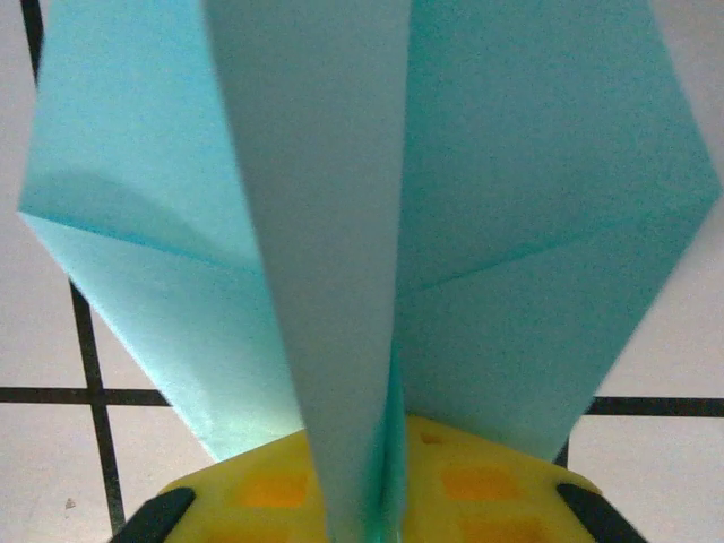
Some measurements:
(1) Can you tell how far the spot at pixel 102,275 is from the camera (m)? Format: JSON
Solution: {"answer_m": 0.090}
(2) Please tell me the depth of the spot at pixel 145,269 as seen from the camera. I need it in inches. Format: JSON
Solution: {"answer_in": 3.4}
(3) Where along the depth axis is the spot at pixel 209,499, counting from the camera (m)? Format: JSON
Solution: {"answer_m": 0.062}
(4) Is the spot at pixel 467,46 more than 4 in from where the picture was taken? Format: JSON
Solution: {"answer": false}
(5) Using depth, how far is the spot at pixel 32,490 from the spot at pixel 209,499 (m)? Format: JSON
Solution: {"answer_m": 0.078}
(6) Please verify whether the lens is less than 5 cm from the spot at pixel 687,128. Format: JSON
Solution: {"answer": false}
